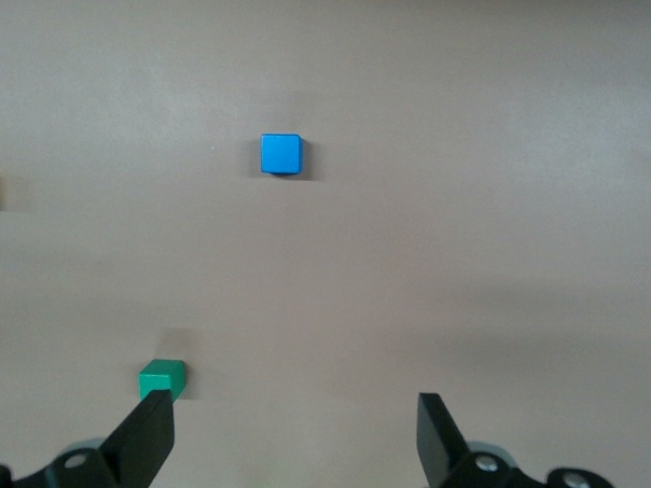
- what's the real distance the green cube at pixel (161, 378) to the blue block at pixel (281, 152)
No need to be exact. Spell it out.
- Thirty-seven centimetres
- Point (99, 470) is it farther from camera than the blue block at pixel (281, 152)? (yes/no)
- No
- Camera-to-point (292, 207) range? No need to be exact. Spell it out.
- Sixty centimetres
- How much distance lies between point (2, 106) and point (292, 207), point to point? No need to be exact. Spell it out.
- Forty-four centimetres
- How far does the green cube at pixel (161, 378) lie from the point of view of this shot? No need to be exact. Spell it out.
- Sixty centimetres
